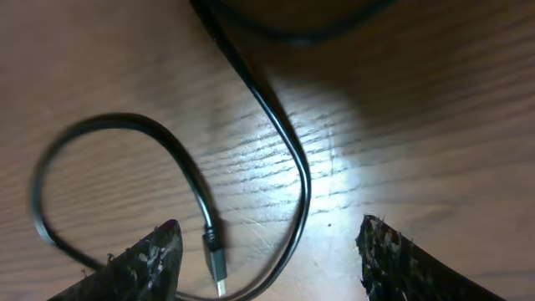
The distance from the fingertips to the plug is 6 cm.
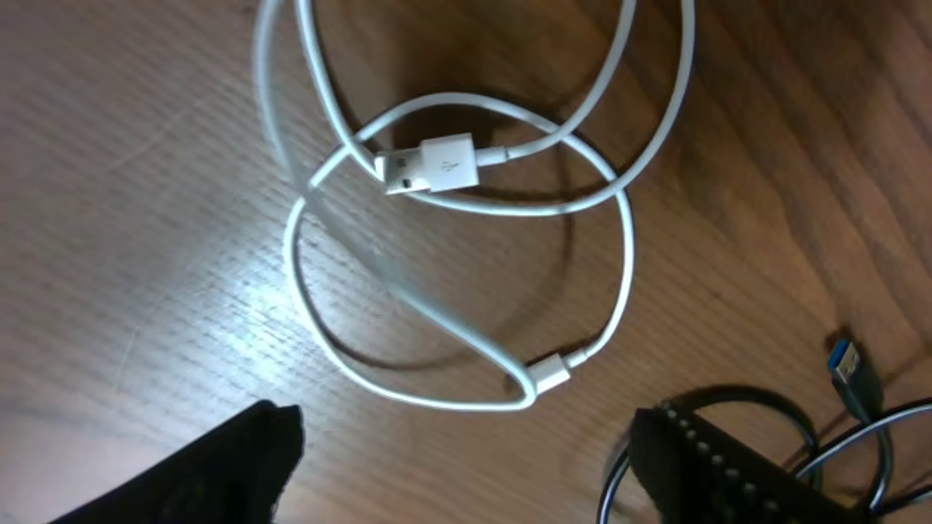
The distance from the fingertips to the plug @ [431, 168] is 7 cm.
